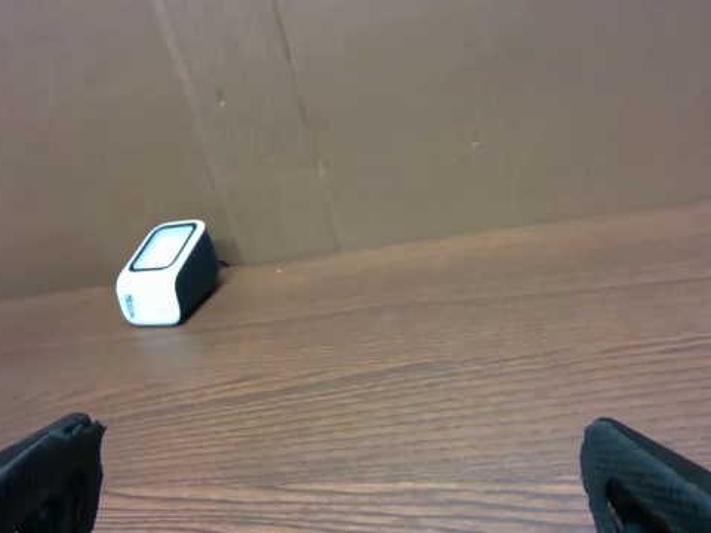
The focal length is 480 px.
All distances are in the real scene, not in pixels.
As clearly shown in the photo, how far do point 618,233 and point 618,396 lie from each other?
26.3 centimetres

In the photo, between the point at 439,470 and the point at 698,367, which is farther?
the point at 698,367

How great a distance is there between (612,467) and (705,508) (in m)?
0.021

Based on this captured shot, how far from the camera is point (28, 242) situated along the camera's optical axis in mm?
756

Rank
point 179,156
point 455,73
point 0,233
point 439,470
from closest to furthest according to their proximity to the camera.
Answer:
point 439,470 → point 455,73 → point 179,156 → point 0,233

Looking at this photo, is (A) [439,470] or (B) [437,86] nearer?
(A) [439,470]

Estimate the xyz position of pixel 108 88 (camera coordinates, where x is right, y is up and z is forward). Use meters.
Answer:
(-0.317, 0.230, 0.612)

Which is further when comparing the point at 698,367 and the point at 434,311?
the point at 434,311

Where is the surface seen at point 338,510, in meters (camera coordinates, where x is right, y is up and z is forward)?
(-0.010, -0.150, 0.296)

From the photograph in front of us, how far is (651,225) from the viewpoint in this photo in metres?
0.525

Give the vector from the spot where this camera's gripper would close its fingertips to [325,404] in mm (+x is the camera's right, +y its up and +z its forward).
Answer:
(-24, -76, 291)

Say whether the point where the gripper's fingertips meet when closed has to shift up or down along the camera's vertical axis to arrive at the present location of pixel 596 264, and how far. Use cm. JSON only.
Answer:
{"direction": "up", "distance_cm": 3.7}

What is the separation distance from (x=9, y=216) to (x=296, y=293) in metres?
0.514

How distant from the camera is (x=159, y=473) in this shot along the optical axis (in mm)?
357

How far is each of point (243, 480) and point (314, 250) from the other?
1.233 feet

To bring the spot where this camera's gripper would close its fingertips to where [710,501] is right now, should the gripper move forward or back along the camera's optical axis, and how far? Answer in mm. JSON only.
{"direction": "back", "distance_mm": 31}

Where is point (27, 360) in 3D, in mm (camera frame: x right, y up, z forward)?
(-395, -113, 573)

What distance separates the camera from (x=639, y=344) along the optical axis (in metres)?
0.366

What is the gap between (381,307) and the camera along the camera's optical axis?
0.502 m

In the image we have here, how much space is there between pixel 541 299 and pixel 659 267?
118 mm

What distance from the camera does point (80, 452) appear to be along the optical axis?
88 millimetres

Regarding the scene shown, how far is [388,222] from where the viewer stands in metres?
0.628

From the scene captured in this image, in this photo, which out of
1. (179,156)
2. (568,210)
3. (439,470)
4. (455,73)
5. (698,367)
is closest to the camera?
(439,470)

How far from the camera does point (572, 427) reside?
31.1 cm

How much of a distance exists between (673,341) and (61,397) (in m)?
0.554

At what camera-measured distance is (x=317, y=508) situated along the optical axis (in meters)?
0.300

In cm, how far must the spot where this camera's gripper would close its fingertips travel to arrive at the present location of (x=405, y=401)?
28.5
